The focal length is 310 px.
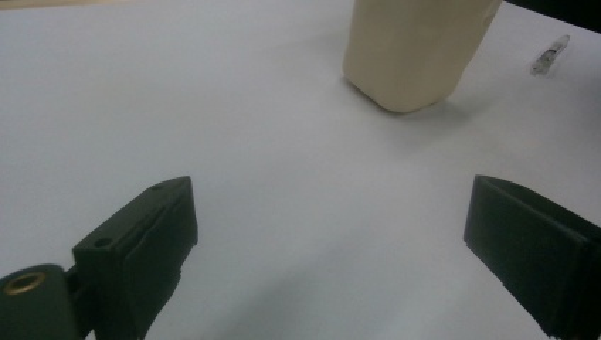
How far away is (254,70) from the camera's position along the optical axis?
0.279 metres

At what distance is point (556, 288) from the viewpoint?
6.5cm

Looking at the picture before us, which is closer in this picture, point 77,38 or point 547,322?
point 547,322

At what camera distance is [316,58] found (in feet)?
1.005

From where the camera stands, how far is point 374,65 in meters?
0.234

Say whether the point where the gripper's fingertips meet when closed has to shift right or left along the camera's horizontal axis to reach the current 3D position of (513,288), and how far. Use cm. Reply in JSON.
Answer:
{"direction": "right", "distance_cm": 4.4}

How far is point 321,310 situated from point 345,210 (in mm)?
60

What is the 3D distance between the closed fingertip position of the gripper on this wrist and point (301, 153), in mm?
99

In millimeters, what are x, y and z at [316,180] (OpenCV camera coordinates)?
(10, 7, 195)

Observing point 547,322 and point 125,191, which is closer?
point 547,322

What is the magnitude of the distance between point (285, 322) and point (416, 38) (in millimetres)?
185

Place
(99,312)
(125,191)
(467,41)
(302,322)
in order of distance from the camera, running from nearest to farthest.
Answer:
(99,312) → (302,322) → (125,191) → (467,41)

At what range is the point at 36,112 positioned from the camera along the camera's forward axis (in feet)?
0.685

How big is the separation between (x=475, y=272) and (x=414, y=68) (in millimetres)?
136

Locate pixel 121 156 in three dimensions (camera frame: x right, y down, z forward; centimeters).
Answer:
(-11.2, -0.9, 19.1)

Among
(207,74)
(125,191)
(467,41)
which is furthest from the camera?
(207,74)

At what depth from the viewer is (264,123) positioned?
22.7 cm

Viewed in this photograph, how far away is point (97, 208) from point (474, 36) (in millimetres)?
268

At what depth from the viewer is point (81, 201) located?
0.166 m

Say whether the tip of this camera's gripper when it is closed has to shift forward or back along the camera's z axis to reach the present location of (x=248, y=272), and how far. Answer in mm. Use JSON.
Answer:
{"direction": "forward", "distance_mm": 36}

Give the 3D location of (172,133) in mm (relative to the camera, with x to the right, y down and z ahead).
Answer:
(-88, -25, 209)

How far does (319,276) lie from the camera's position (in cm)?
15.2

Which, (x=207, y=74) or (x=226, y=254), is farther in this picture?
(x=207, y=74)

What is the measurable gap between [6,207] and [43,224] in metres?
0.024

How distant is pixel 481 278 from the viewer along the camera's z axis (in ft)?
0.526

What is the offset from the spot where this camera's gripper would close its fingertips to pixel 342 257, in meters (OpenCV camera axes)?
(0.012, 0.038, 0.047)

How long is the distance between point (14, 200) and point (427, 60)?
0.853 ft
